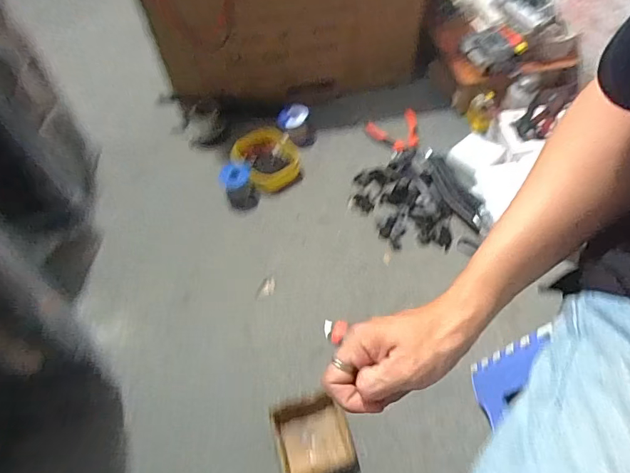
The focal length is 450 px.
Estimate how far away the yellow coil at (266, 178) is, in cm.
98.6
